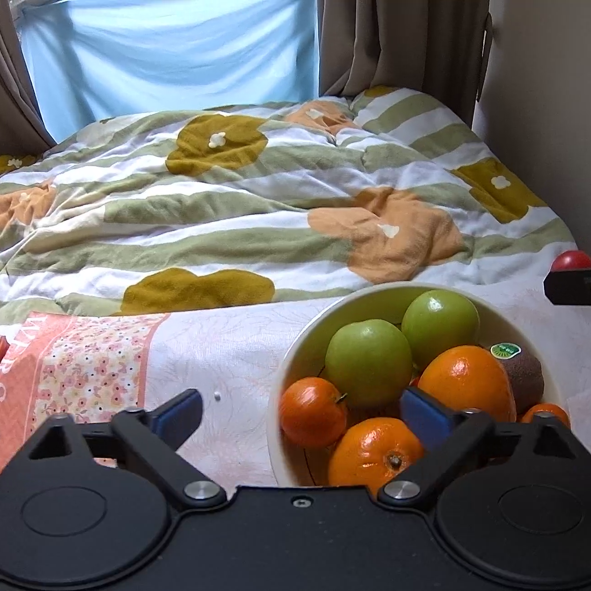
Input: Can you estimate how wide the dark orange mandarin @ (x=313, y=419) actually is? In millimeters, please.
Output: 37
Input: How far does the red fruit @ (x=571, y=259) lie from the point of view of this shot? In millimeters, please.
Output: 139
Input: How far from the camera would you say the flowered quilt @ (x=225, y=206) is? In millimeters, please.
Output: 627
